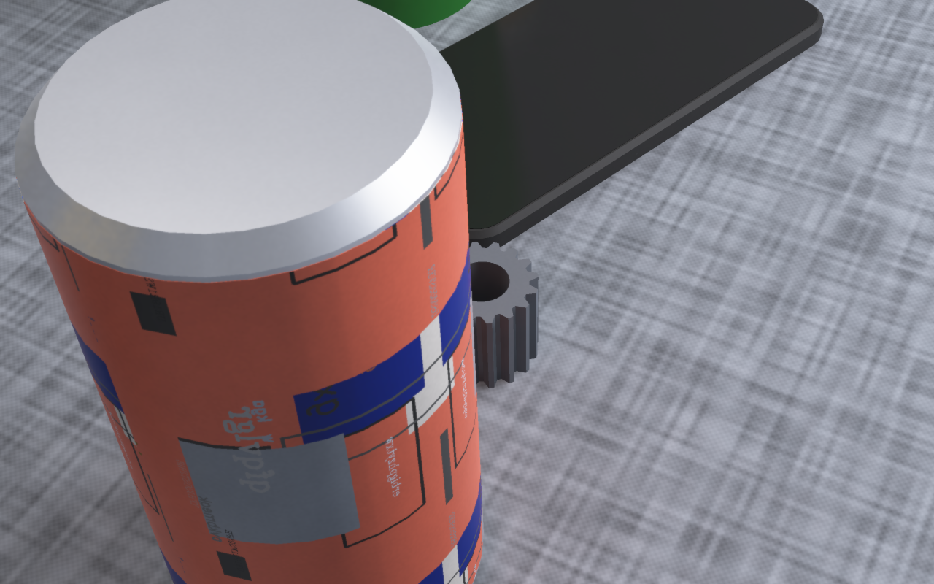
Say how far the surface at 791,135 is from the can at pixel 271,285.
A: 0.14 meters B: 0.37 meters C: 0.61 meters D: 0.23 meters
D
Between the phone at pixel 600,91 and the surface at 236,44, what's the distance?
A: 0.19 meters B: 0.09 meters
A
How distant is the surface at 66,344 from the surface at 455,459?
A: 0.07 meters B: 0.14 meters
B
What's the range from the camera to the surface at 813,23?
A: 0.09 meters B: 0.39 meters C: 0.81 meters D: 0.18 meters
B
